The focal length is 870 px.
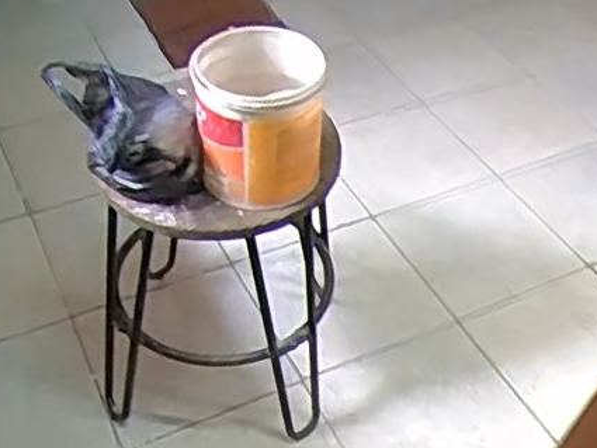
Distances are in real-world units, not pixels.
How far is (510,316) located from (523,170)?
0.44 m

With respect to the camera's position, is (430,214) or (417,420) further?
(430,214)

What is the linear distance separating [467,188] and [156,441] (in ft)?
2.73

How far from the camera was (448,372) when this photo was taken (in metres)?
1.42

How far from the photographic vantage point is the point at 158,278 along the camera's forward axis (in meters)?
1.58

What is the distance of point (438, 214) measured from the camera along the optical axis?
1752 millimetres

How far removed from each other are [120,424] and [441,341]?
553 mm

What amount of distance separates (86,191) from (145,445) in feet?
2.10

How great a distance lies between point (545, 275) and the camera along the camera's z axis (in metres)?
1.58

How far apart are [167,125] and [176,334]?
0.58 m

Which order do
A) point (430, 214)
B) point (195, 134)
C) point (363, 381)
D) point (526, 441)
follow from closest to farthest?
point (195, 134) < point (526, 441) < point (363, 381) < point (430, 214)

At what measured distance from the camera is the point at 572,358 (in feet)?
4.36

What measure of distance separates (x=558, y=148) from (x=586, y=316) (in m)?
0.55

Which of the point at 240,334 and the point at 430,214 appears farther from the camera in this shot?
the point at 430,214

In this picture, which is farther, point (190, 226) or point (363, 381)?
point (363, 381)

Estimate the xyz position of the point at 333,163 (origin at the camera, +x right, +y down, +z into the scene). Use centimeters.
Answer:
(4.5, -7.8, 111.9)

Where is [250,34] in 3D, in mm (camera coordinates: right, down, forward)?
(-58, -232, 1062)

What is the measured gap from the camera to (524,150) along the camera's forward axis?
6.025ft

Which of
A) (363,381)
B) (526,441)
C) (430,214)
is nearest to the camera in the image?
(526,441)

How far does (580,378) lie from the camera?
1.29m

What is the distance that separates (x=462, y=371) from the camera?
1.41 metres

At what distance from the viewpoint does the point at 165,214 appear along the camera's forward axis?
3.447 feet

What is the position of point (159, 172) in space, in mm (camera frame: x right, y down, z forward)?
(-165, -62, 1038)
